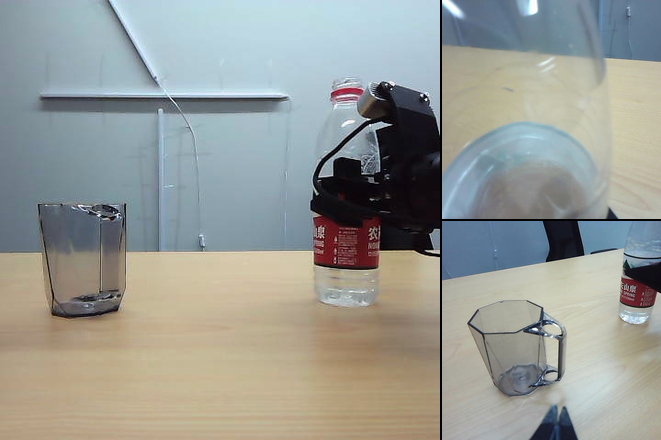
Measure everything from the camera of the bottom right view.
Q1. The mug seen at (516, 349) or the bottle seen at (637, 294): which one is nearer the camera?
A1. The mug.

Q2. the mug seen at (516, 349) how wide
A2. 10 cm.

